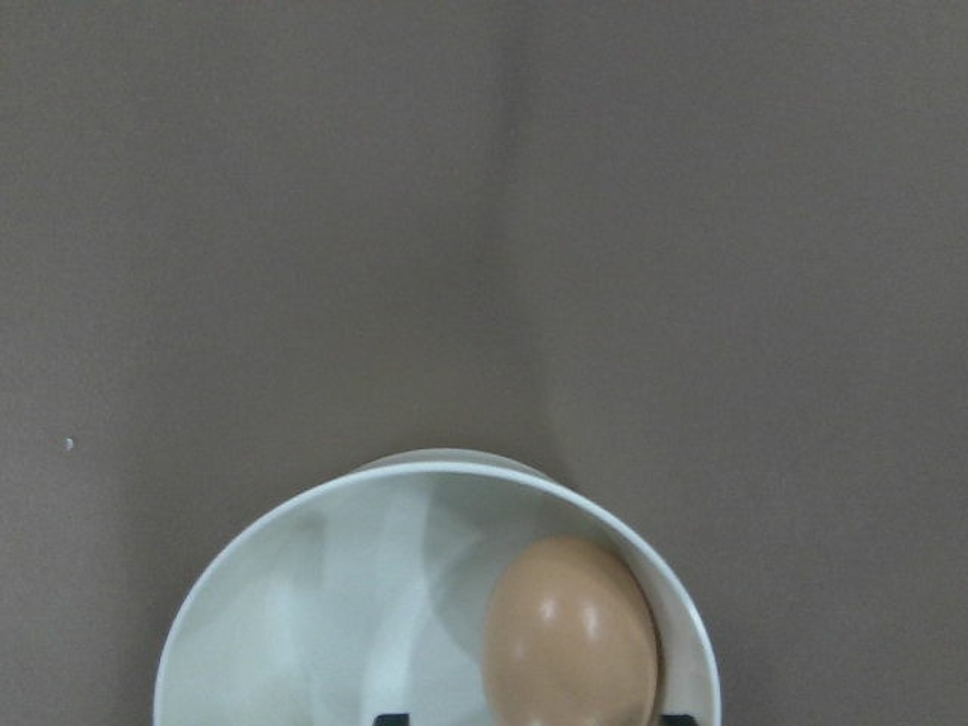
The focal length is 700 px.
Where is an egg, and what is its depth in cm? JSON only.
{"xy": [569, 658], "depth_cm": 16.1}
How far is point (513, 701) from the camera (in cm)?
16.5
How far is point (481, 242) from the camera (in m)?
0.175
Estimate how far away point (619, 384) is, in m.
0.183
